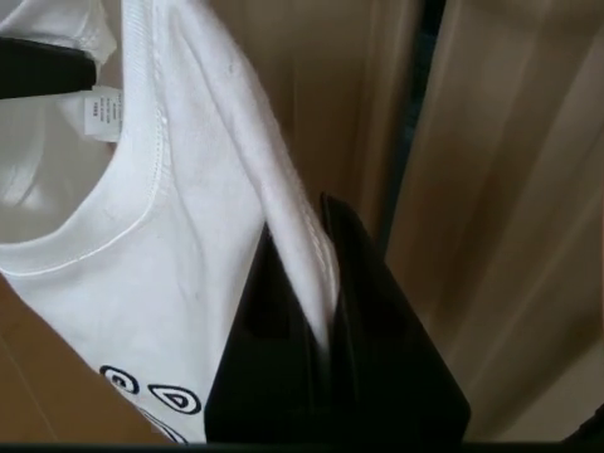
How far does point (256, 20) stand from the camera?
2.447 ft

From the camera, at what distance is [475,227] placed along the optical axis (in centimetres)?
80.9

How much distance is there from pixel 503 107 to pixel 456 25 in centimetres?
16.4

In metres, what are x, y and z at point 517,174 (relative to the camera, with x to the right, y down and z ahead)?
(0.321, -0.078, 0.619)

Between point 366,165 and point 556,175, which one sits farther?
point 366,165

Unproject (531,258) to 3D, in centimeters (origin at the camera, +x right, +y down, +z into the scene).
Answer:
(39.2, 5.5, 71.1)

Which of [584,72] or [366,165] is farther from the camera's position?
[366,165]

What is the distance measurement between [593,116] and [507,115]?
0.479 ft

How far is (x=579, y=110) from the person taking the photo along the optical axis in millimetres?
494

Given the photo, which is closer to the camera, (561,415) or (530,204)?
(530,204)

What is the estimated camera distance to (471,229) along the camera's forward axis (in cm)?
81.9

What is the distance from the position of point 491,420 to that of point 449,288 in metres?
0.374

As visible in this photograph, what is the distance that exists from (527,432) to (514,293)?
0.369 meters

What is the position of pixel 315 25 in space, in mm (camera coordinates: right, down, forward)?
(22, -352, 710)

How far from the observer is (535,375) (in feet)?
2.760

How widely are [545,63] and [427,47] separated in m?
0.168

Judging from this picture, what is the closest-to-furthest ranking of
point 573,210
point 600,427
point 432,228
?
point 600,427
point 573,210
point 432,228

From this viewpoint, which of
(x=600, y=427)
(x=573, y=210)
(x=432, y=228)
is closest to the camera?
(x=600, y=427)

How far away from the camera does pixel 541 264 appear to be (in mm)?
713

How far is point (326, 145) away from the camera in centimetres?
91.6

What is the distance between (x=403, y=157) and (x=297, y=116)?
9.94 inches

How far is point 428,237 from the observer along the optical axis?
0.847 m

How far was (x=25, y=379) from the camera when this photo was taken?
125.1 cm
